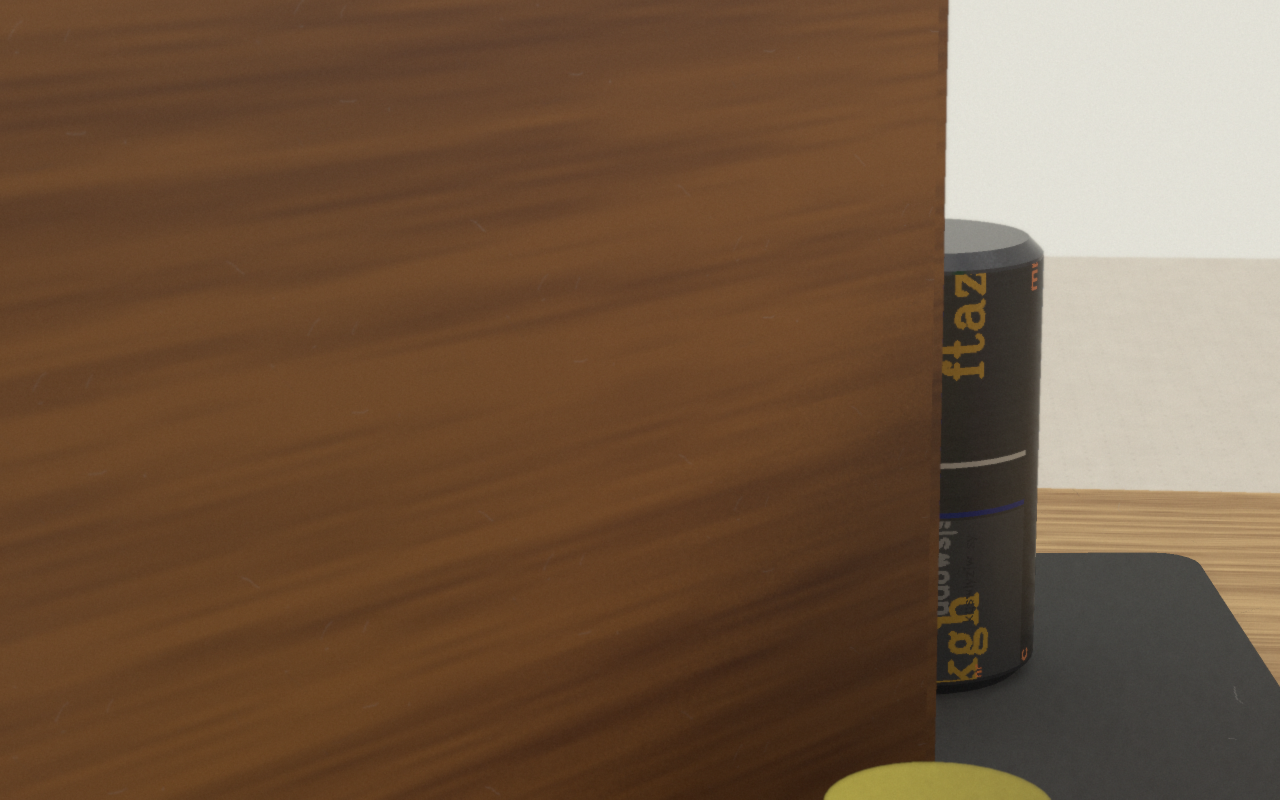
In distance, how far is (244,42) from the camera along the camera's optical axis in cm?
41.9

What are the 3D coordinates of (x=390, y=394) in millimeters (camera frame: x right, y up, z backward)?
(-45, 1, -455)

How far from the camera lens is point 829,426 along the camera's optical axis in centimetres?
54.9

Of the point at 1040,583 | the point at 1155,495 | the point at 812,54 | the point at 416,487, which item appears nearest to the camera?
the point at 416,487

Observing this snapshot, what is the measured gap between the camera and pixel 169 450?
42.1cm

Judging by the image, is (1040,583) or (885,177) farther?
(1040,583)

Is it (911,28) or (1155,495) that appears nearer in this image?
(911,28)

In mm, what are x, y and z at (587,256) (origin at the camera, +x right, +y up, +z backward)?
(-10, 28, -486)

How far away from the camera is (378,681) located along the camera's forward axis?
464 millimetres

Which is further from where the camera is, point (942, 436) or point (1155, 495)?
point (1155, 495)

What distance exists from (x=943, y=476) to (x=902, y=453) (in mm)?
99

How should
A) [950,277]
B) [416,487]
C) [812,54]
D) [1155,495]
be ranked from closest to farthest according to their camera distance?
[416,487] < [812,54] < [950,277] < [1155,495]

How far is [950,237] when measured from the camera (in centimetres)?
68.0

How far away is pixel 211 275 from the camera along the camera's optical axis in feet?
1.38

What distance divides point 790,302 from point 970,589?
169 mm

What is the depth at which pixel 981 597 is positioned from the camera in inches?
26.66

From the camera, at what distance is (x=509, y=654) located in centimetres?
48.8

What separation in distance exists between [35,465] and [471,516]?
0.10 metres

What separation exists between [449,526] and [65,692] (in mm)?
86

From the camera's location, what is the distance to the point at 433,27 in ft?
1.47

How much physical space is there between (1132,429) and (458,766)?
3350 millimetres

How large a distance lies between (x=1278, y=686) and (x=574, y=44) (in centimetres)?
31.9

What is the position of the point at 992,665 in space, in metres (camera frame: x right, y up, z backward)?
(0.096, -0.072, -0.684)
